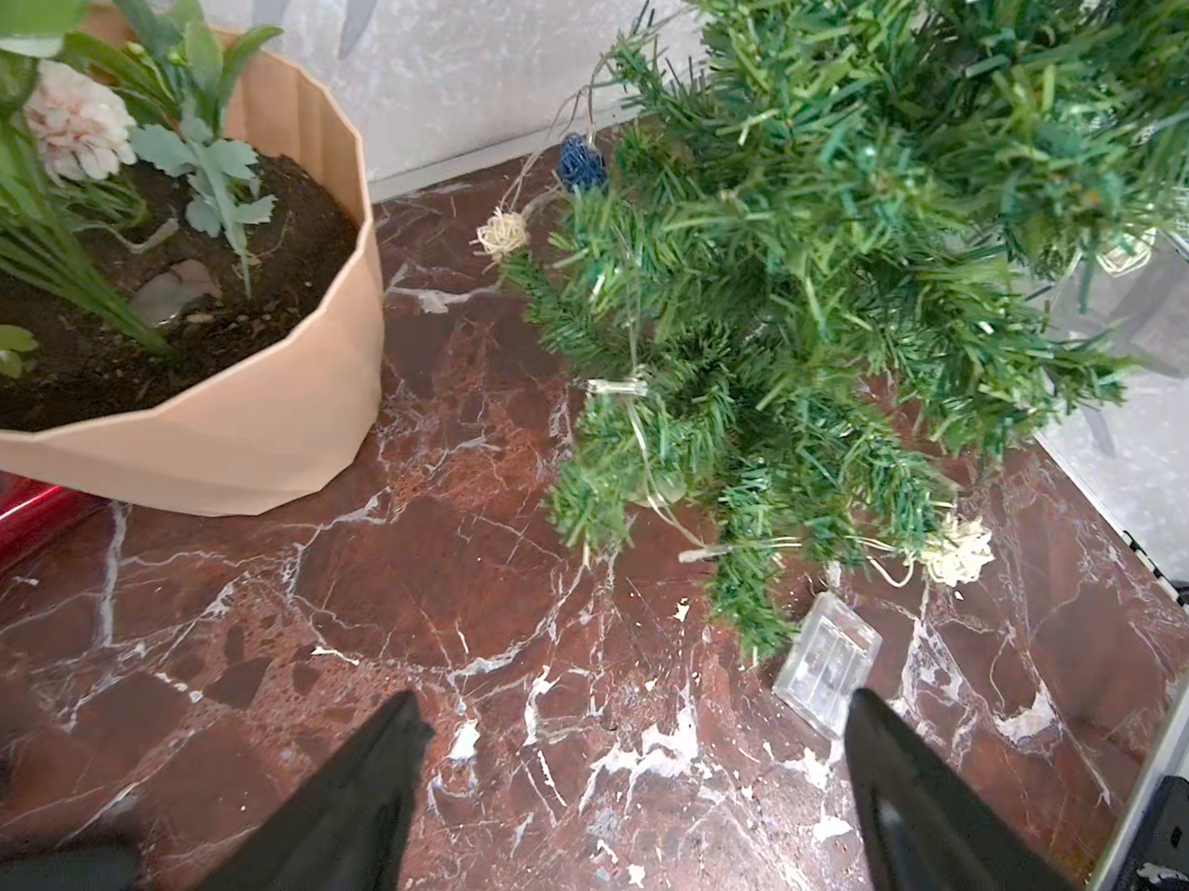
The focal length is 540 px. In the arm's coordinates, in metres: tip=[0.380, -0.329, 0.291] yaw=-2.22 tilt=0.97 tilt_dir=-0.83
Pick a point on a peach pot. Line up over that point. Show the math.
Peach pot: at (249, 440)
Going straight down, the gripper lands at: (519, 715)
Error right in the image ≈ -0.133 m
Error up in the image ≈ 0.100 m
Image right, in the arm's axes = (cos(yaw), sin(yaw)) = (cos(-2.22), sin(-2.22)) = (-0.605, -0.797)
Image up, in the arm's axes = (-sin(yaw), cos(yaw)) = (0.797, -0.605)
Move = error right · image right + error up · image up = -0.133 · (-0.605, -0.797) + 0.100 · (0.797, -0.605) = (0.160, 0.046) m
Goal = tip + move = (0.380, -0.329) + (0.160, 0.046) = (0.540, -0.283) m
Distance to move = √(0.160² + 0.046²) = 0.166 m
Lined up before moving (within 0.02 m)? 0.166 ≥ 0.02, so no
